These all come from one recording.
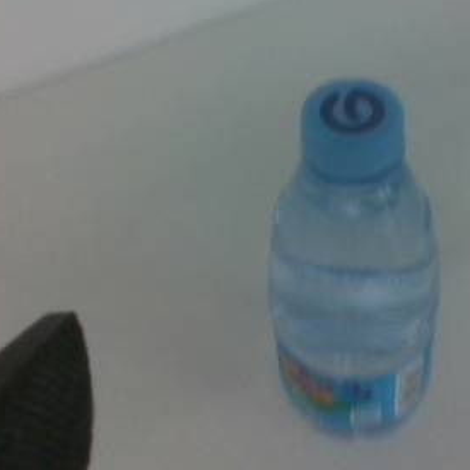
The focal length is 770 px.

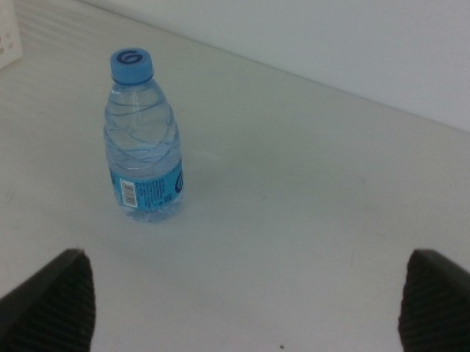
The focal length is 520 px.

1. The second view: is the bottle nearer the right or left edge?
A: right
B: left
B
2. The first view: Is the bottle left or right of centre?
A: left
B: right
B
